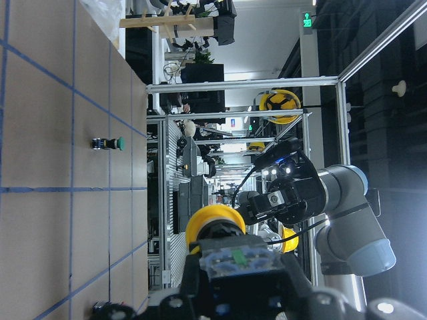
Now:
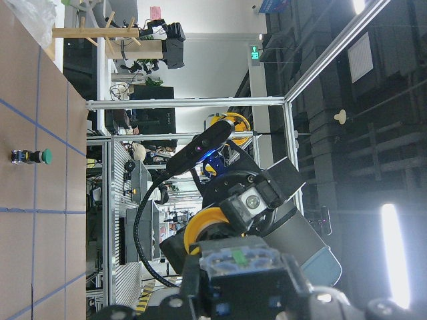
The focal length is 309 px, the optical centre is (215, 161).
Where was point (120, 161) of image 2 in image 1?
[173, 138]
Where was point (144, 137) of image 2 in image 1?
[196, 116]
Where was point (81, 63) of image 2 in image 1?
[138, 44]
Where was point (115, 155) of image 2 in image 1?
[169, 132]
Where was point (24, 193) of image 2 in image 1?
[102, 174]
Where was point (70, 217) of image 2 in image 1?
[135, 193]
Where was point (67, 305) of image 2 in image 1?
[135, 267]
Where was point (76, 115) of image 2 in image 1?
[138, 99]
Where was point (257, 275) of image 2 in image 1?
on the gripper
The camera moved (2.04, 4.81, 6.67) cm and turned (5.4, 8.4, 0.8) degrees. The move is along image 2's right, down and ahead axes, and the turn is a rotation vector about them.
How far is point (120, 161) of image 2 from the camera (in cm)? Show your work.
Same point in image 1: (173, 138)
Lens distortion: small
Without the rotation = (173, 138) rotated by (-5.4, -8.4, -0.8) degrees = (126, 168)
Shift in y = 168 - 161 = 7 px, too small to triangulate
Depth by eye ≈ 213.1 cm
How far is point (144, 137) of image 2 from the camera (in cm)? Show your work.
Same point in image 1: (196, 116)
Lens distortion: small
Without the rotation = (196, 116) rotated by (-5.4, -8.4, -0.8) degrees = (150, 145)
Shift in y = 145 - 137 = 8 px, too small to triangulate
Depth by eye ≈ 198.9 cm
